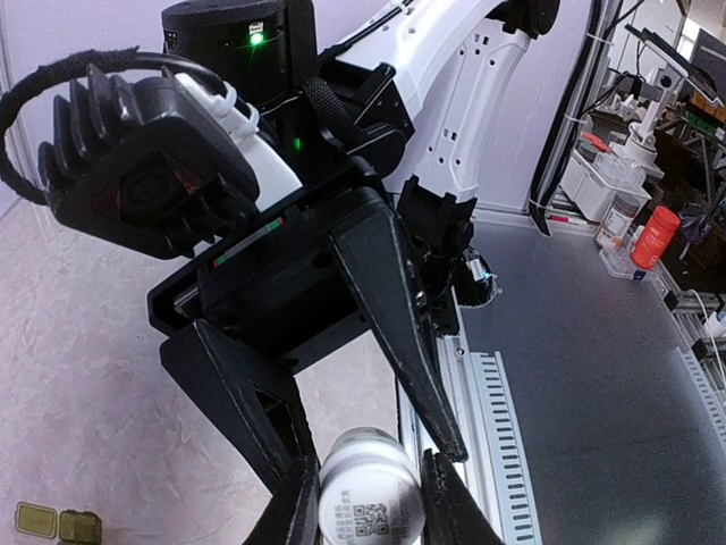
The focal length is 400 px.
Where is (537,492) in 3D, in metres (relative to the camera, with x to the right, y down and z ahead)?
(0.171, 0.216, 0.331)

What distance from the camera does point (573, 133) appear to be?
58.7cm

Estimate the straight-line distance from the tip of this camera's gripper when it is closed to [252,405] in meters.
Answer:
0.041

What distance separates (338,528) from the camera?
3.01 inches

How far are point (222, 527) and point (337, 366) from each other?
0.680 ft

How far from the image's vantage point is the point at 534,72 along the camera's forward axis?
543 mm

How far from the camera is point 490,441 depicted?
1.222ft

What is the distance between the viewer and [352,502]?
0.256ft

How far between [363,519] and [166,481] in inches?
12.44

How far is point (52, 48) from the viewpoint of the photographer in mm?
466

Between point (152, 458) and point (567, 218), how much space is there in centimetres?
77.6

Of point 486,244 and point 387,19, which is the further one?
point 486,244

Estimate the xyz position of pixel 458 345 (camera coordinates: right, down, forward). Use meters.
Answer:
(0.112, 0.086, 0.464)

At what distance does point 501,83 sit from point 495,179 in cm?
36.1

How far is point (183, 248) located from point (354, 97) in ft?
0.512

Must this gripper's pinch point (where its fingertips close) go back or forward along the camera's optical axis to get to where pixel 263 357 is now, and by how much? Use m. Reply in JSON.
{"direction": "forward", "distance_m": 0.054}

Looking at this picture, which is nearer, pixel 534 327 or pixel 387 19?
pixel 387 19

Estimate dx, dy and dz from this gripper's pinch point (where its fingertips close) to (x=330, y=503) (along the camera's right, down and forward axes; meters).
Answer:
(-0.008, -0.005, -0.024)

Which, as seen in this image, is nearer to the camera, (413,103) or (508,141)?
(413,103)

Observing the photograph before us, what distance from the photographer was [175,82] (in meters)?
0.068

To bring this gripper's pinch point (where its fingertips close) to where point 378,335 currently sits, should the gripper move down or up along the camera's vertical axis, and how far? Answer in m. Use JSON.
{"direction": "up", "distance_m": 0.033}

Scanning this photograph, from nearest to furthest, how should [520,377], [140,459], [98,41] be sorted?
[140,459]
[520,377]
[98,41]

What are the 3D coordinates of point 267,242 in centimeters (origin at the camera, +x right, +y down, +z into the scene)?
(-3.2, -1.0, 12.8)

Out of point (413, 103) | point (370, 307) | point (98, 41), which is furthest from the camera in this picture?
point (98, 41)

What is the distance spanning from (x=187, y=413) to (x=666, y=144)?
405.2cm

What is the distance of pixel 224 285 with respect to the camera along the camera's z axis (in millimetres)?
127

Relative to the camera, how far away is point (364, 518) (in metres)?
0.077
